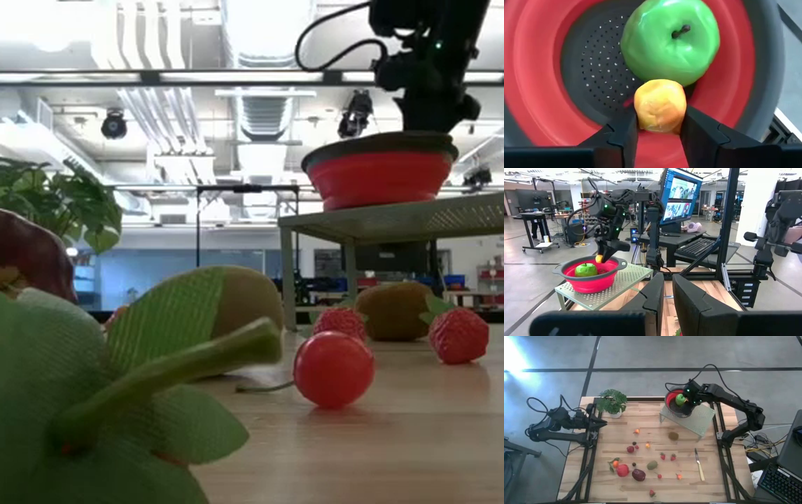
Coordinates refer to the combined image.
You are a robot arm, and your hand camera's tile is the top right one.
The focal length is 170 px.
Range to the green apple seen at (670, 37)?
11.7 cm.
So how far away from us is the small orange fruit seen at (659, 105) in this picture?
8.8 cm.
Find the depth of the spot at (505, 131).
9.3 cm.
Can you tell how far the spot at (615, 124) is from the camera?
7.5 cm.
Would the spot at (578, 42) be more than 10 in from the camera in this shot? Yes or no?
No.
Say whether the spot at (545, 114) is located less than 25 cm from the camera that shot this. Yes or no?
Yes.
